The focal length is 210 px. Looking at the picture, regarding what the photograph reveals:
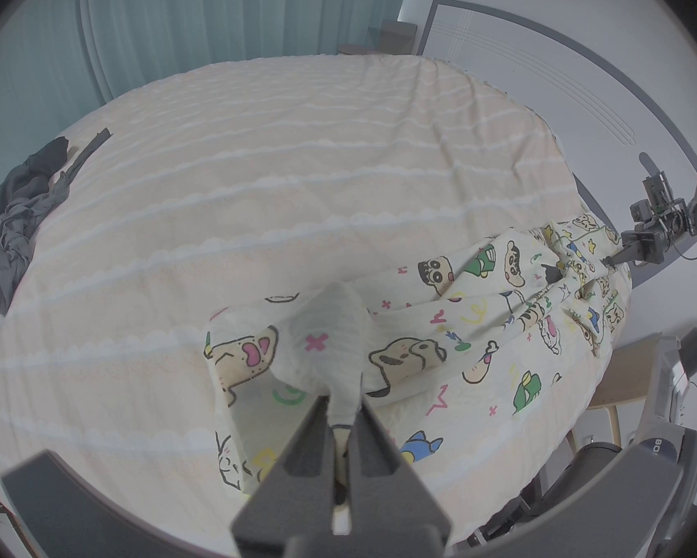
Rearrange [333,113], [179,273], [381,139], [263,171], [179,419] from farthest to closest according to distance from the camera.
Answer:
[333,113] → [381,139] → [263,171] → [179,273] → [179,419]

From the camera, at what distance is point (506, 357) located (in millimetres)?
138

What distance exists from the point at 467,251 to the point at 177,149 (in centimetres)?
42.2

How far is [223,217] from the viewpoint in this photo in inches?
7.26

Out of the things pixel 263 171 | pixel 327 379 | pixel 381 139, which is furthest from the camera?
pixel 381 139

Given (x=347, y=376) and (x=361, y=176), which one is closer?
(x=347, y=376)

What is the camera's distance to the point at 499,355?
138 millimetres

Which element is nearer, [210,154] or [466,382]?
[466,382]

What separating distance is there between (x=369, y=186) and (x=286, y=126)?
7.45 inches

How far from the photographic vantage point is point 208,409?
113 millimetres

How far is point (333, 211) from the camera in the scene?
0.673 ft

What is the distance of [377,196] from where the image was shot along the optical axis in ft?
0.739

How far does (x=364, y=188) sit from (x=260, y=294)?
6.32 inches

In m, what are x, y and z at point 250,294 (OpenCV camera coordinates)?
(-0.075, 0.012, 0.153)

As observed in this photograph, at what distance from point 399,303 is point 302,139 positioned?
26.4 centimetres

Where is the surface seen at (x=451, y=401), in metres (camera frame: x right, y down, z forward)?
(0.070, 0.082, 0.123)

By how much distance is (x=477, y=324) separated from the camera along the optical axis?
143 millimetres

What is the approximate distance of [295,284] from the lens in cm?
16.3

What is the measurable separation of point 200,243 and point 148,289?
6.4cm

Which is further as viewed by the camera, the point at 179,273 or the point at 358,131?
the point at 358,131

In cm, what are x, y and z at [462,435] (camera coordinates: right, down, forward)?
(8.2, 10.9, 11.8)

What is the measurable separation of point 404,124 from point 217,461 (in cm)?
50.8

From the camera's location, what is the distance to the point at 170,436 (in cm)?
9.6
